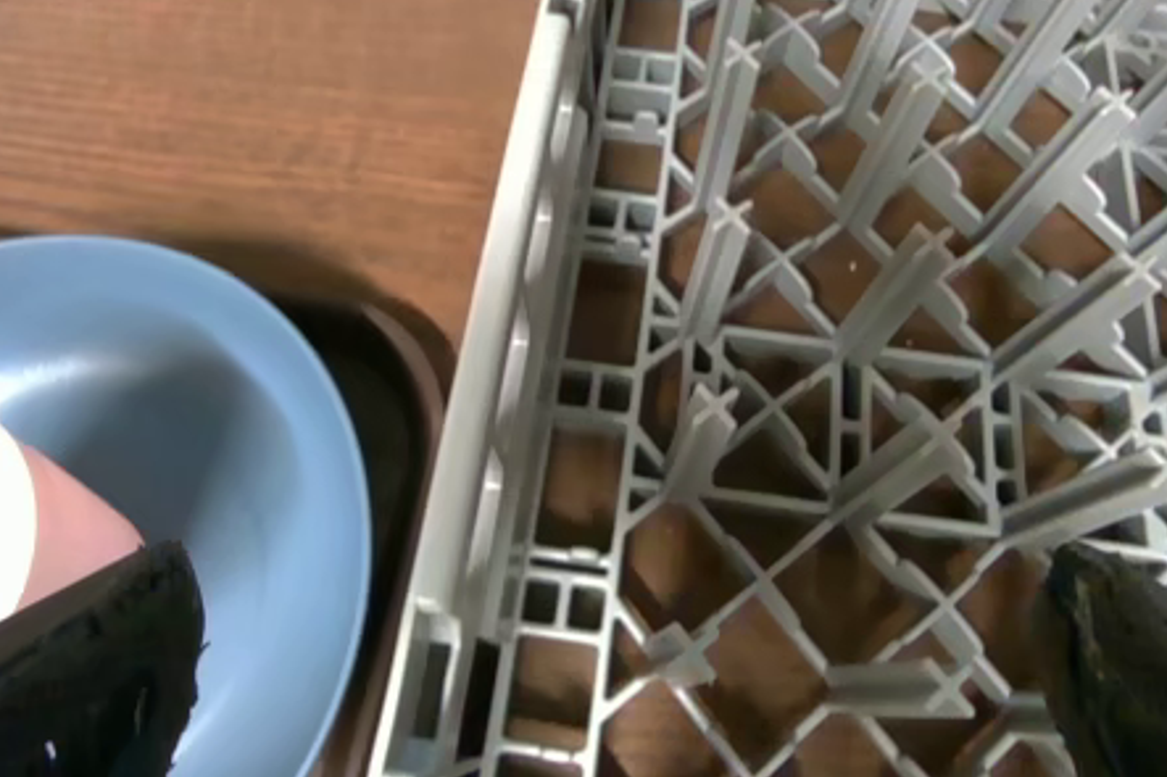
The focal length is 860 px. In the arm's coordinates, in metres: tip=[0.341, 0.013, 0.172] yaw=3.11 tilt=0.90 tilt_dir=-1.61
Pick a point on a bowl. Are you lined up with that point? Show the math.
Bowl: pixel (143, 370)
Going straight down, the gripper lands at: (599, 695)
Gap right in the image ≈ -0.152 m
Gap up in the image ≈ 0.096 m
Image right, in the arm's axes = (cos(yaw), sin(yaw)) = (cos(3.11), sin(3.11)) = (-1.000, 0.032)
Image up, in the arm's axes = (-sin(yaw), cos(yaw)) = (-0.032, -1.000)
Move = gap right × image right + gap up × image up = -0.152 × (-1.000, 0.032) + 0.096 × (-0.032, -1.000) = (0.149, -0.101) m
Goal = tip + move = (0.341, 0.013) + (0.149, -0.101) = (0.490, -0.088) m
Length of the move = √(0.149² + (-0.101)²) = 0.180 m
Lined up (within 0.02 m)? 0.180 ≥ 0.02, so no
